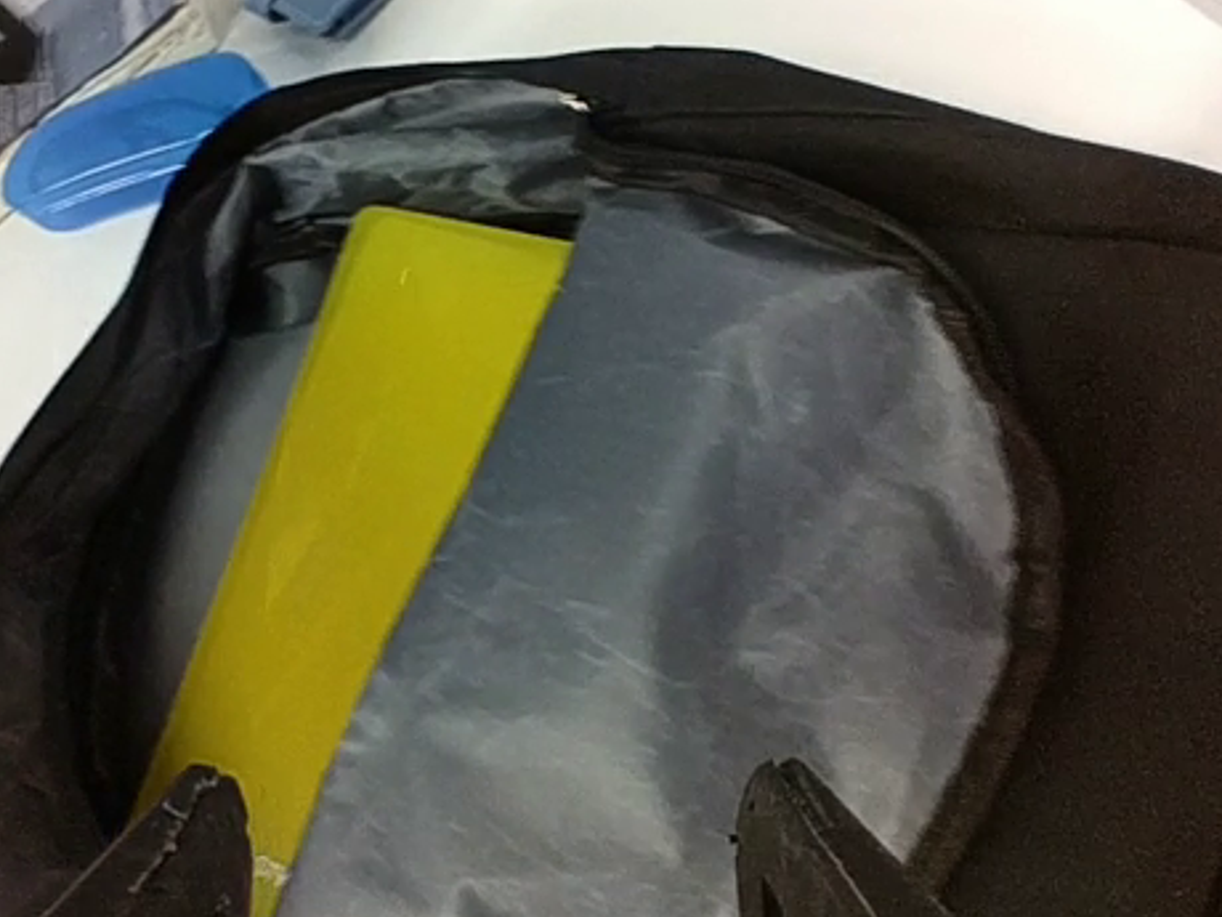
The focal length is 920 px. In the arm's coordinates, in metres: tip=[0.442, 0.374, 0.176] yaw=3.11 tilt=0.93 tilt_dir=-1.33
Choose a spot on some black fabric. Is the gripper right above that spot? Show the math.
Black fabric: pixel (1202, 370)
Going straight down, the gripper lands at: (671, 764)
Gap right in the image ≈ 0.135 m
Gap up in the image ≈ 0.072 m
Image right, in the arm's axes = (cos(yaw), sin(yaw)) = (cos(3.11), sin(3.11)) = (-1.000, 0.032)
Image up, in the arm's axes = (-sin(yaw), cos(yaw)) = (-0.032, -1.000)
Move = gap right · image right + gap up · image up = 0.135 · (-1.000, 0.032) + 0.072 · (-0.032, -1.000) = (-0.137, -0.068) m
Goal = tip + move = (0.442, 0.374) + (-0.137, -0.068) = (0.305, 0.306) m
Length of the move = √((-0.137)² + (-0.068)²) = 0.153 m
Lined up (within 0.02 m)? 0.153 ≥ 0.02, so no
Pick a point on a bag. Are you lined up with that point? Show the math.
Bag: pixel (907, 538)
Going straight down, the gripper lands at: (671, 764)
Gap right in the image ≈ 0.056 m
Gap up in the image ≈ 0.045 m
Image right, in the arm's axes = (cos(yaw), sin(yaw)) = (cos(3.11), sin(3.11)) = (-1.000, 0.032)
Image up, in the arm's axes = (-sin(yaw), cos(yaw)) = (-0.032, -1.000)
Move = gap right · image right + gap up · image up = 0.056 · (-1.000, 0.032) + 0.045 · (-0.032, -1.000) = (-0.057, -0.043) m
Goal = tip + move = (0.442, 0.374) + (-0.057, -0.043) = (0.385, 0.331) m
Length of the move = √((-0.057)² + (-0.043)²) = 0.071 m
Lined up (within 0.02 m)? 0.071 ≥ 0.02, so no
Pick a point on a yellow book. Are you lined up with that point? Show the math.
Yellow book: pixel (434, 304)
Going straight down, the gripper lands at: (671, 764)
Gap right in the image ≈ -0.070 m
Gap up in the image ≈ 0.136 m
Image right, in the arm's axes = (cos(yaw), sin(yaw)) = (cos(3.11), sin(3.11)) = (-1.000, 0.032)
Image up, in the arm's axes = (-sin(yaw), cos(yaw)) = (-0.032, -1.000)
Move = gap right · image right + gap up · image up = -0.070 · (-1.000, 0.032) + 0.136 · (-0.032, -1.000) = (0.066, -0.138) m
Goal = tip + move = (0.442, 0.374) + (0.066, -0.138) = (0.508, 0.236) m
Length of the move = √(0.066² + (-0.138)²) = 0.153 m
Lined up (within 0.02 m)? 0.153 ≥ 0.02, so no
